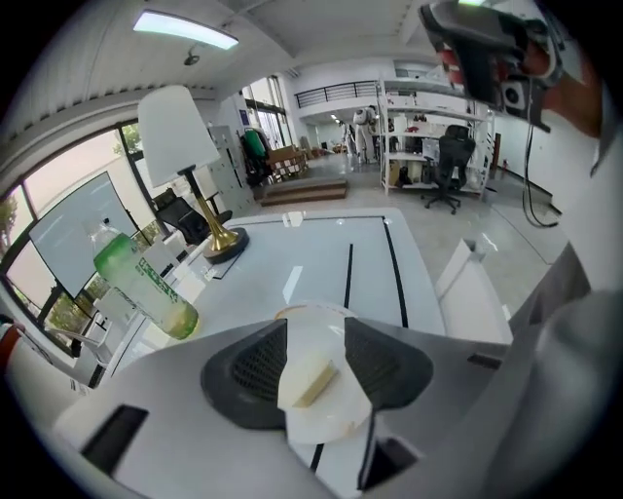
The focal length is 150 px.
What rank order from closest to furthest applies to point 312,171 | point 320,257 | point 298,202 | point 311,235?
point 320,257
point 311,235
point 298,202
point 312,171

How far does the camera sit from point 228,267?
0.302m

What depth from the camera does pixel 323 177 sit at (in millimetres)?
2921

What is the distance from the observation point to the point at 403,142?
8.556 feet

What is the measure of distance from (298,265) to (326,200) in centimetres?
251.1

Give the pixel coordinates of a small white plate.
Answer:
(335, 421)

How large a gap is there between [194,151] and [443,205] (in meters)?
2.699

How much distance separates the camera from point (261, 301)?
0.220 m

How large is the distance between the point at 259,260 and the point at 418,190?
296.4cm

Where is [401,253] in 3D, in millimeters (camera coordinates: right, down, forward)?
(157, 10, 239)

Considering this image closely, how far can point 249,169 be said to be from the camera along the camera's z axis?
2949 millimetres

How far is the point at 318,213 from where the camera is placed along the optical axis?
414 millimetres

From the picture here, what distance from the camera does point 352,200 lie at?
238.8 centimetres

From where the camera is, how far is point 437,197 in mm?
1754

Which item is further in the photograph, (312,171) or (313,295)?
(312,171)

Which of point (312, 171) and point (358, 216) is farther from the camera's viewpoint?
point (312, 171)

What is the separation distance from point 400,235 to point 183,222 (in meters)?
1.851

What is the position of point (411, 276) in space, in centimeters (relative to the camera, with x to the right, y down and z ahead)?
(15.2, 4.3, 20.1)
